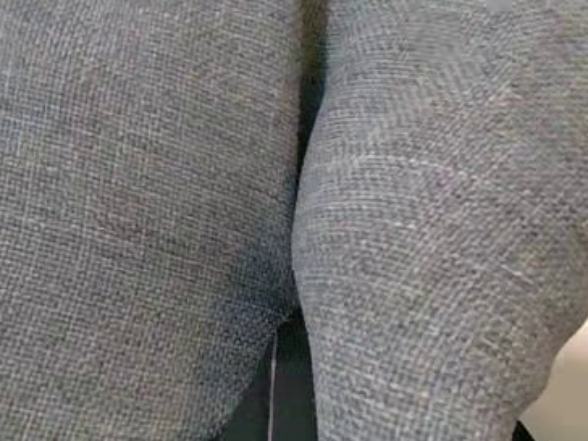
[INFO] depth of point (210, 427): 3.6 inches
[INFO] dist point (96, 370) to point (18, 247): 0.7 inches
[INFO] point (344, 361) depth from viewpoint: 2.7 inches
[INFO] point (96, 370) distance to camera: 3.3 inches
[INFO] point (104, 390) distance from lens: 3.3 inches
[INFO] distance camera to point (138, 76): 3.7 inches
